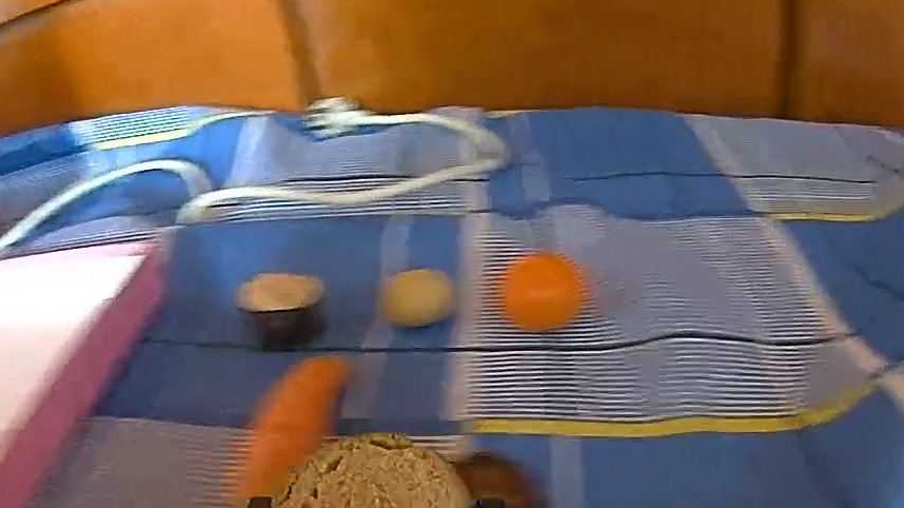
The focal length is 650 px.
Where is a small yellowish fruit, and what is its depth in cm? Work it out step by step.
Location: (416, 297)
Edges: (380, 298), (455, 298)
Span in pixels = 455 - 380 = 75 px
Physical span ~ 3.3 cm
Depth = focal length * physical span / span in pixels = 650 * 3.3 / 75 = 28.6 cm
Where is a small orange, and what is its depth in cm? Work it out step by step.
Location: (545, 289)
Edges: (499, 292), (588, 292)
Span in pixels = 588 - 499 = 89 px
Physical span ~ 3.8 cm
Depth = focal length * physical span / span in pixels = 650 * 3.8 / 89 = 27.8 cm
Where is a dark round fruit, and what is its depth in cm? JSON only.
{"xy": [500, 482], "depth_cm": 18.6}
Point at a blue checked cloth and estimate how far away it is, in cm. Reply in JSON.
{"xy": [864, 450], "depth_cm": 18.0}
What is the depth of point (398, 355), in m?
0.28
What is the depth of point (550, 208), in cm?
34.3
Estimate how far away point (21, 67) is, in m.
0.50
